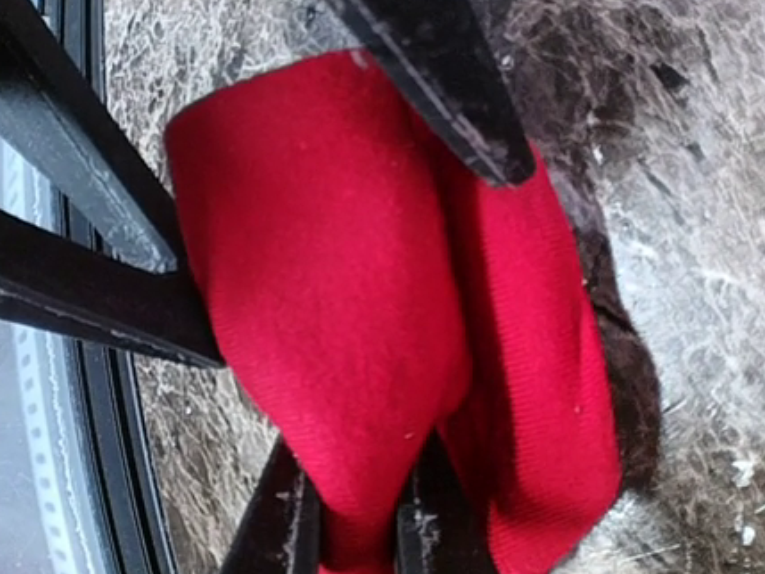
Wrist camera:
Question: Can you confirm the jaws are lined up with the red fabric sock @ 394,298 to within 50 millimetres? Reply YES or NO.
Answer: YES.

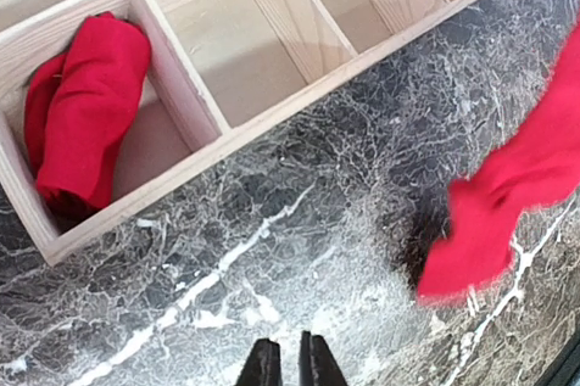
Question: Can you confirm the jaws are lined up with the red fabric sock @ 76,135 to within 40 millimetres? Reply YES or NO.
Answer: NO.

